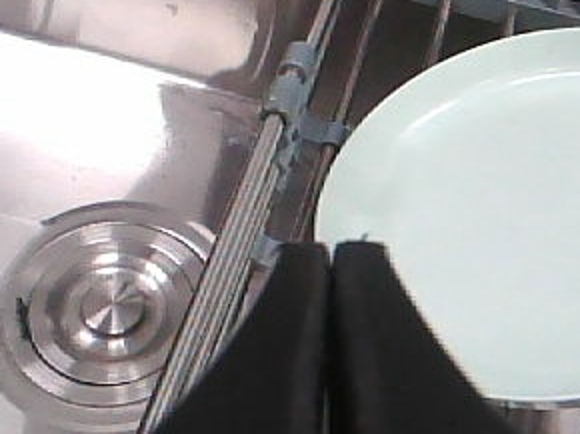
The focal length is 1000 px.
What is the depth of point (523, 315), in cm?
36.4
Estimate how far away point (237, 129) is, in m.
0.62
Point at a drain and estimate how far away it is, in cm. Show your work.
Position in the image: (89, 307)
Edges: (42, 419), (132, 202)
Size in pixels = √((132 - 42)² + (419 - 202)²) = 235 px
Actual size ≈ 12.9 cm
Depth = focal length × actual size / size in pixels = 1000 × 12.9 / 235 = 54.9 cm
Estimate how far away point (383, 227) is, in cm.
41.4
